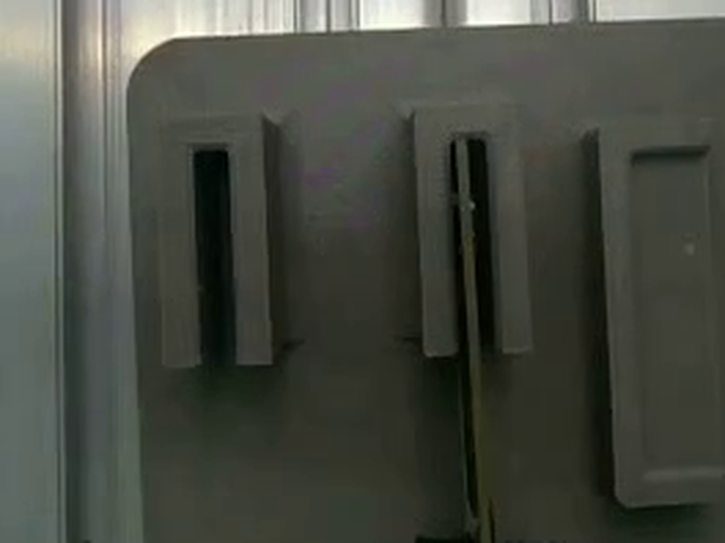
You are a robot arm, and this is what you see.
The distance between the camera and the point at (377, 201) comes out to 0.171 meters.
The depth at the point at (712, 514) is 0.174 meters.
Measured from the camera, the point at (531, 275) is 0.171 meters away.
